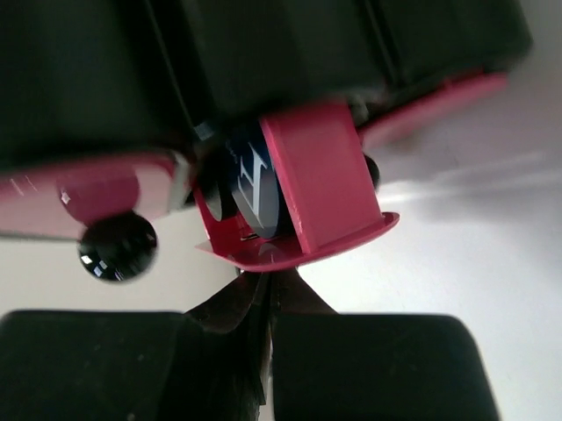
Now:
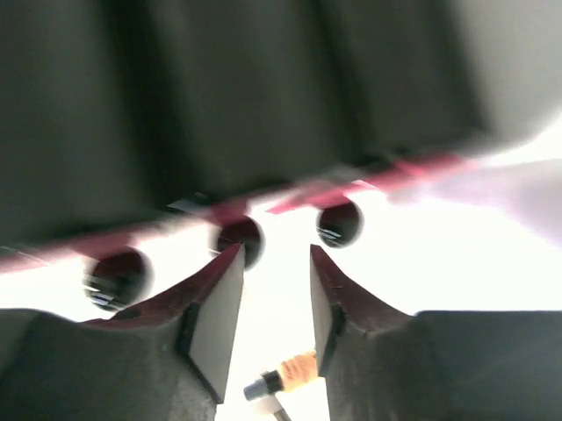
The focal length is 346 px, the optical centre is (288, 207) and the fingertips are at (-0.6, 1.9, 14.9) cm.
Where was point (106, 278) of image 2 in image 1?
[104, 245]
